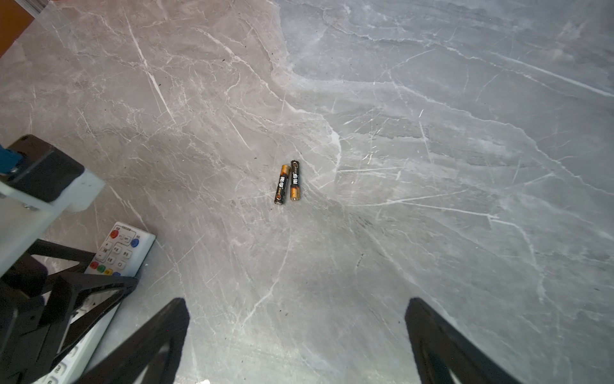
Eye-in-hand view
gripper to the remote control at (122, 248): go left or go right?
left

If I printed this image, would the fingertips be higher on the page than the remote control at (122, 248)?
no

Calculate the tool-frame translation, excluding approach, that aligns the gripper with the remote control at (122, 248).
left by 19.0 centimetres, down by 7.5 centimetres

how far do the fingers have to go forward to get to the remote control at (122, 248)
12.0 centimetres

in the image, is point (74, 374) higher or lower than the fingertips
lower

